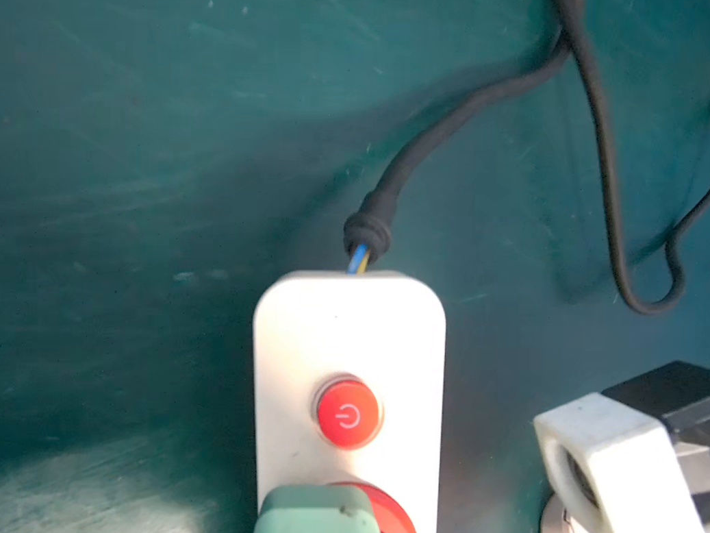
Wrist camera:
In this photo, would you say the red power button is down or up from the cream power strip?
A) up B) down
-> B
Is the red power button too wide to be grasped by fingers that can open only to 30 mm?
A) No B) Yes
-> A
